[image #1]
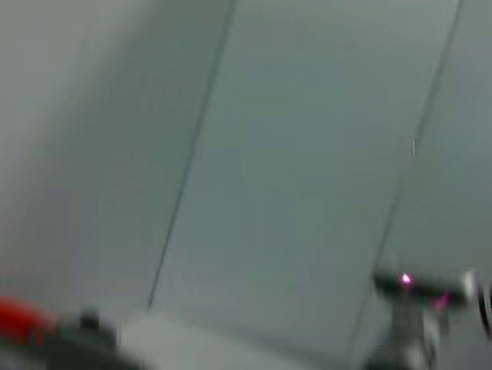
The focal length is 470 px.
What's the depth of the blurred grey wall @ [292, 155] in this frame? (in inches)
33.8
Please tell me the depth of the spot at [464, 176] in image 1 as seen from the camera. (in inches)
31.5
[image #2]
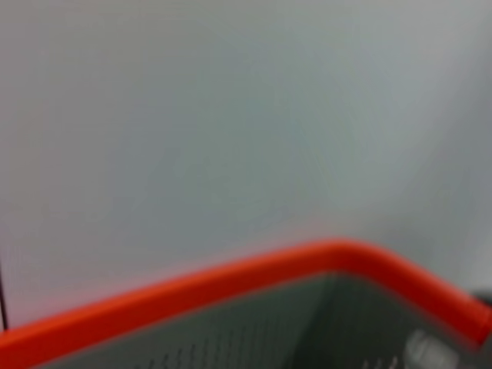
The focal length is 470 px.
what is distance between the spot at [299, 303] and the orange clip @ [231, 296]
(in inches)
2.8
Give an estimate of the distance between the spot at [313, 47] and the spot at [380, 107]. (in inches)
3.6
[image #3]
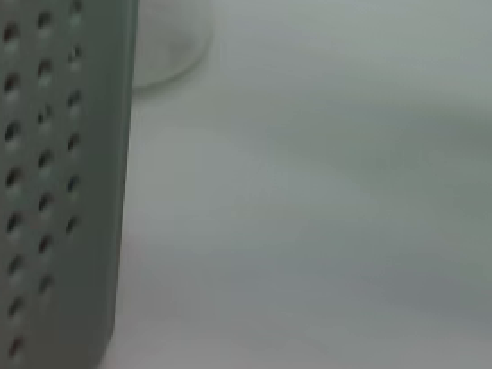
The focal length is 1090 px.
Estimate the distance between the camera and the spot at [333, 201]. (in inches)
15.7
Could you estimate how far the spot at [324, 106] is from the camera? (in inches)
18.7
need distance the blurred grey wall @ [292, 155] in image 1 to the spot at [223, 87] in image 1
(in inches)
7.0
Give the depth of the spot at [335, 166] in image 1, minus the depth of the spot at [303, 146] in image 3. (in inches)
15.9
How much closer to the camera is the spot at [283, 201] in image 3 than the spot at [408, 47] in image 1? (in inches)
16.0
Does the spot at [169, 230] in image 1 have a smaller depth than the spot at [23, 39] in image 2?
No
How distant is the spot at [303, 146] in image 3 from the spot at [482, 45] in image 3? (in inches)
6.7
